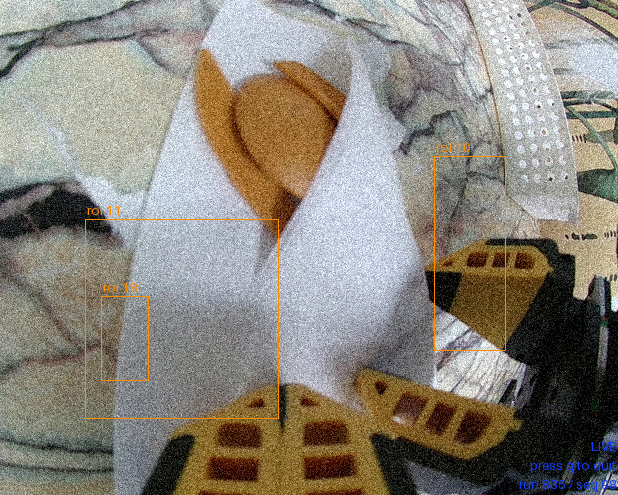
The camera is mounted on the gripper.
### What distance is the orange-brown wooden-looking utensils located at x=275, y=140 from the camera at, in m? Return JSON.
{"result_m": 0.083}

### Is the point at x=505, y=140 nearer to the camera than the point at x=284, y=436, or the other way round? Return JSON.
{"result": "point at x=284, y=436"}

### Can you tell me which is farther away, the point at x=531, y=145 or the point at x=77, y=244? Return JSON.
{"result": "point at x=531, y=145"}

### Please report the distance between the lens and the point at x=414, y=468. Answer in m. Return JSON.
{"result_m": 0.065}

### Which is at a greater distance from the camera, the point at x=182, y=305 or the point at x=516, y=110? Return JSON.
{"result": "point at x=516, y=110"}

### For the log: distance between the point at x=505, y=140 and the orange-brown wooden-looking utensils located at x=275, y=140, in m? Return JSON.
{"result_m": 0.287}

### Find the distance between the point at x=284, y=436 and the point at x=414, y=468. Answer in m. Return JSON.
{"result_m": 0.041}

